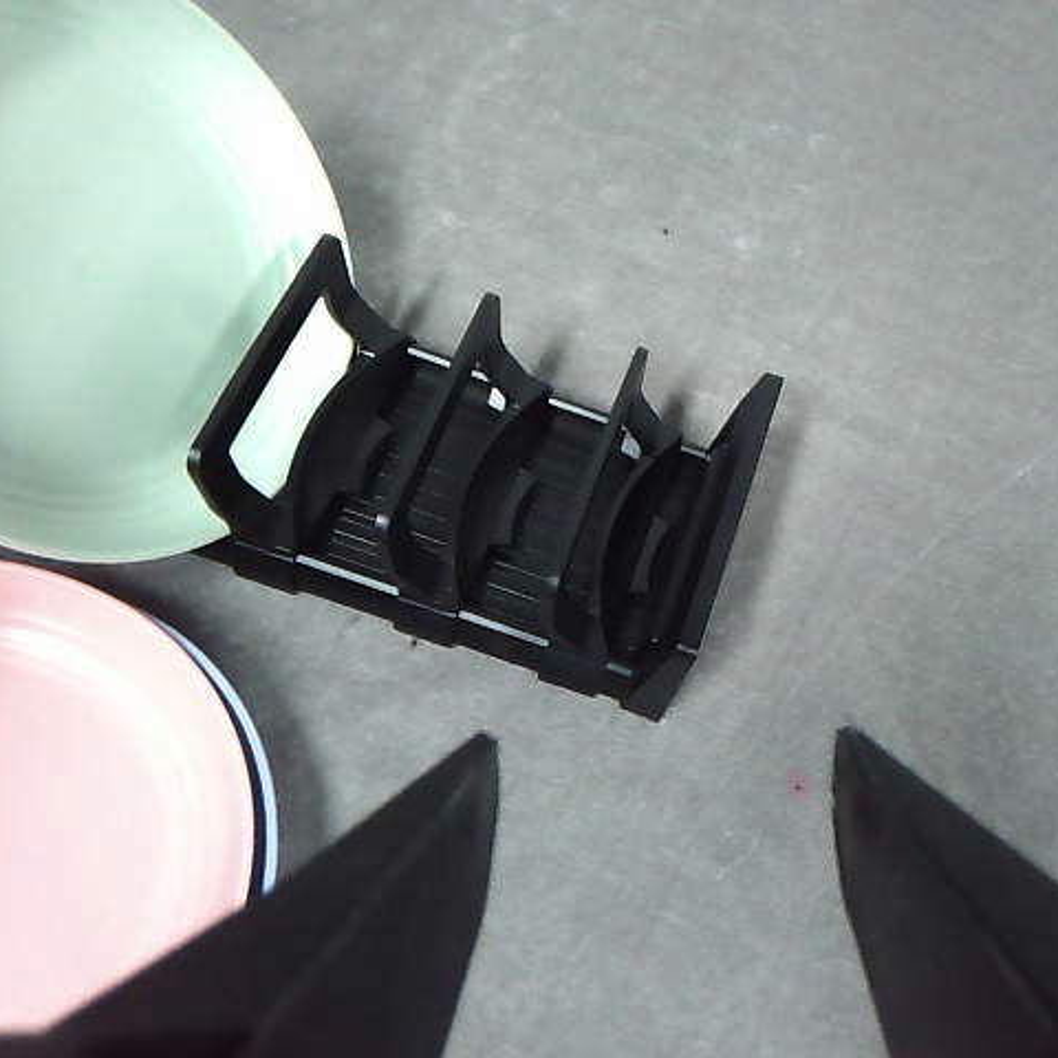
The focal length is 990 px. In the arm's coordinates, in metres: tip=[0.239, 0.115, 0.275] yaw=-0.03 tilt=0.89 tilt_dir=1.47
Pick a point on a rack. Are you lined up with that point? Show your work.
Rack: at (503, 519)
Going straight down, the gripper lands at: (589, 976)
Offset right in the image ≈ -0.043 m
Offset up in the image ≈ 0.163 m
Image right, in the arm's axes = (cos(yaw), sin(yaw)) = (cos(-0.03), sin(-0.03)) = (1.000, -0.030)
Image up, in the arm's axes = (-sin(yaw), cos(yaw)) = (0.030, 1.000)
Move = offset right · image right + offset up · image up = -0.043 · (1.000, -0.030) + 0.163 · (0.030, 1.000) = (-0.038, 0.164) m
New position = tip + move = (0.239, 0.115) + (-0.038, 0.164) = (0.201, 0.279) m
Length of the move = √((-0.038)² + 0.164²) = 0.168 m
Lined up (within 0.02 m)? 0.168 ≥ 0.02, so no
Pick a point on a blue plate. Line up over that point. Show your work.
Blue plate: at (256, 772)
Going straight down, the gripper lands at: (589, 976)
Offset right in the image ≈ -0.115 m
Offset up in the image ≈ 0.058 m
Image right, in the arm's axes = (cos(yaw), sin(yaw)) = (cos(-0.03), sin(-0.03)) = (1.000, -0.030)
Image up, in the arm's axes = (-sin(yaw), cos(yaw)) = (0.030, 1.000)
Move = offset right · image right + offset up · image up = -0.115 · (1.000, -0.030) + 0.058 · (0.030, 1.000) = (-0.113, 0.061) m
New position = tip + move = (0.239, 0.115) + (-0.113, 0.061) = (0.126, 0.176) m
Length of the move = √((-0.113)² + 0.061²) = 0.128 m
Lined up to begin with (within 0.02 m)? 0.128 ≥ 0.02, so no
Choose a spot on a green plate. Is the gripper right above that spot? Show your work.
Green plate: at (95, 245)
Going straight down, the gripper lands at: (589, 976)
Offset right in the image ≈ -0.187 m
Offset up in the image ≈ 0.222 m
Image right, in the arm's axes = (cos(yaw), sin(yaw)) = (cos(-0.03), sin(-0.03)) = (1.000, -0.030)
Image up, in the arm's axes = (-sin(yaw), cos(yaw)) = (0.030, 1.000)
Move = offset right · image right + offset up · image up = -0.187 · (1.000, -0.030) + 0.222 · (0.030, 1.000) = (-0.180, 0.228) m
New position = tip + move = (0.239, 0.115) + (-0.180, 0.228) = (0.059, 0.343) m
Length of the move = √((-0.180)² + 0.228²) = 0.290 m
Lined up (within 0.02 m)? 0.290 ≥ 0.02, so no
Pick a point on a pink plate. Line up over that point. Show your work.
Pink plate: at (51, 796)
Going straight down, the gripper lands at: (589, 976)
Offset right in the image ≈ -0.182 m
Offset up in the image ≈ 0.050 m
Image right, in the arm's axes = (cos(yaw), sin(yaw)) = (cos(-0.03), sin(-0.03)) = (1.000, -0.030)
Image up, in the arm's axes = (-sin(yaw), cos(yaw)) = (0.030, 1.000)
Move = offset right · image right + offset up · image up = -0.182 · (1.000, -0.030) + 0.050 · (0.030, 1.000) = (-0.180, 0.055) m
New position = tip + move = (0.239, 0.115) + (-0.180, 0.055) = (0.059, 0.170) m
Length of the move = √((-0.180)² + 0.055²) = 0.188 m
Lined up to begin with (within 0.02 m)? 0.188 ≥ 0.02, so no
